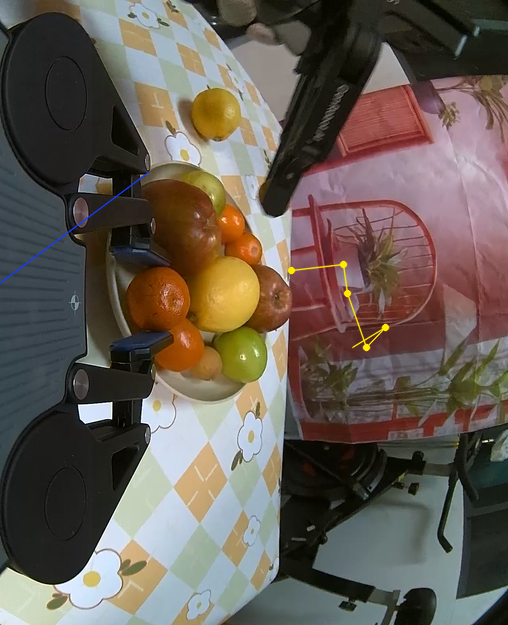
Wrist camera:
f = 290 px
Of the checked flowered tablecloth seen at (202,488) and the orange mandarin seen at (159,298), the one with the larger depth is the checked flowered tablecloth.
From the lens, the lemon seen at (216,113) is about 25.8cm away.
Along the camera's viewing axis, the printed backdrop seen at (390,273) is 80.3cm out.
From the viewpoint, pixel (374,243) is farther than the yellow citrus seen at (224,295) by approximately 60.5cm.
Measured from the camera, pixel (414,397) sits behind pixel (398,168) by 17.4cm.
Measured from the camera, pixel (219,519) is 21.6cm away.
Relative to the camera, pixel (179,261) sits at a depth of 17.0cm.
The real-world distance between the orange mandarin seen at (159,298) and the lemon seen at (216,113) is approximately 23.3cm.
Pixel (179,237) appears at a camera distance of 16.2cm.
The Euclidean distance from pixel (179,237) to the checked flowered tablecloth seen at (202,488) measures 20.0cm.
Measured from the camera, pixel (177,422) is 20.4cm away.
